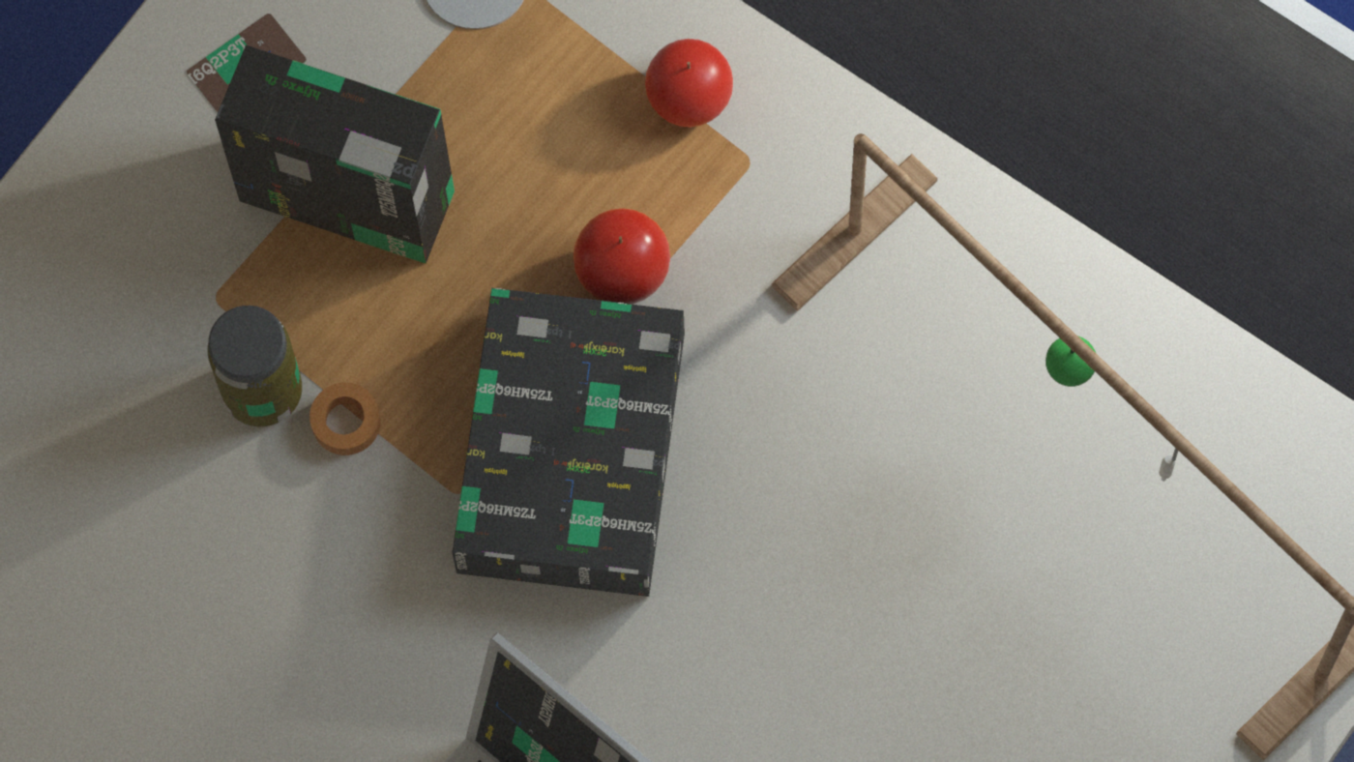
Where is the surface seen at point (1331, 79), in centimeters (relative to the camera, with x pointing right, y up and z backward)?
(52.0, 24.0, -371.0)

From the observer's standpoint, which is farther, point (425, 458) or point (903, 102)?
point (903, 102)

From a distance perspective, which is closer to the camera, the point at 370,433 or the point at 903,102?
the point at 370,433

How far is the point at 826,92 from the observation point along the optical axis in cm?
382.8

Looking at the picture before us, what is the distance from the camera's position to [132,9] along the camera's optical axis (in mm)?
4543

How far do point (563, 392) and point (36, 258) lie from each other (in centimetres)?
45.7

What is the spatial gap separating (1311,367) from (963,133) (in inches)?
15.31

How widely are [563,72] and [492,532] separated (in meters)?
0.418

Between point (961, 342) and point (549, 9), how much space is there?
17.47 inches

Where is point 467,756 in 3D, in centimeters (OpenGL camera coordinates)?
(-16.4, -29.4, -364.9)

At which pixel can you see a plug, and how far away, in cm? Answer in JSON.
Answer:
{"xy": [1166, 467], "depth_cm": 355.4}

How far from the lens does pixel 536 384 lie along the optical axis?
368.9cm

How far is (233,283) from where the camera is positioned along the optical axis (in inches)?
148.97

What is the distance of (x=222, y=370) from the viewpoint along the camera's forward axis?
3.631 m

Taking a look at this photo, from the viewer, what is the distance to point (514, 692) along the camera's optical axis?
3.530 m

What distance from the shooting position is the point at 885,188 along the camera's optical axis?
3.789 metres

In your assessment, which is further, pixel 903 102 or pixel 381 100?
pixel 903 102

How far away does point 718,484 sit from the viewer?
3.727m
